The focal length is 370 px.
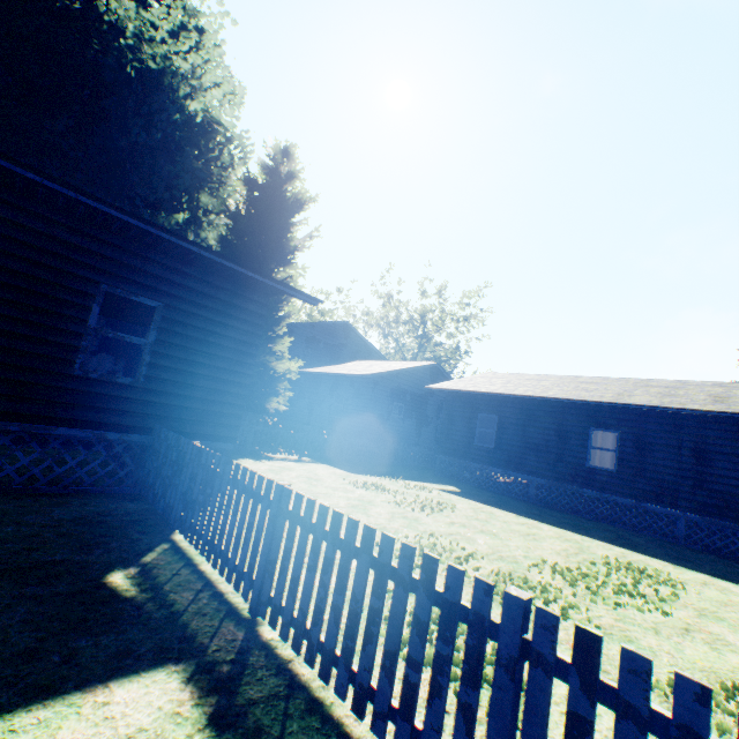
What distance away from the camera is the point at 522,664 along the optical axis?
80.7 inches

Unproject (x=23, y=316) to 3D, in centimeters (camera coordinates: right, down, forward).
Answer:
(-533, -81, 569)

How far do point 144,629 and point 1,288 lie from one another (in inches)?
216

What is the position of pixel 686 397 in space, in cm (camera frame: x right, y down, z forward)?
(1179, 105, 1375)

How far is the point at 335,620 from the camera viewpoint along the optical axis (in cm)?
292

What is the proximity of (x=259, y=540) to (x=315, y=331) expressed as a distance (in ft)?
88.9

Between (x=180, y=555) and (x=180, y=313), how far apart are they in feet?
14.8

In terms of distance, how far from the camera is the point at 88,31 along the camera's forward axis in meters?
14.7

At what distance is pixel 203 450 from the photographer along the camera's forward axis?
5340mm

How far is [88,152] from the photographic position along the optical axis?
1700 centimetres

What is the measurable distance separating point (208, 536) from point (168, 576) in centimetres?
62

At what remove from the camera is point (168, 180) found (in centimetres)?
1992

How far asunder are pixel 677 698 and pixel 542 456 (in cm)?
1610

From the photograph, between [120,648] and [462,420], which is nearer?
[120,648]

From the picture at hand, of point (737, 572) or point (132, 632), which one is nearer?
point (132, 632)

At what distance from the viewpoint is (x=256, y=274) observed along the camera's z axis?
7027 mm

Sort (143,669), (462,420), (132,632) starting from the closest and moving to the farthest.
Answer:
(143,669) < (132,632) < (462,420)

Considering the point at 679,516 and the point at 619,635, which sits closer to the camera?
the point at 619,635

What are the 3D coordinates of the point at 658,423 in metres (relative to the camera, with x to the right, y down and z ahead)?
(10.71, 1.99, 13.68)

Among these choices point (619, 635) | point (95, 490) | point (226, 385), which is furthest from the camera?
point (226, 385)

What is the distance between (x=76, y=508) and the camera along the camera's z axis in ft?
18.3

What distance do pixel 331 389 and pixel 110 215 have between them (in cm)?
1825

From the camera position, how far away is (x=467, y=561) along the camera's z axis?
6.44m
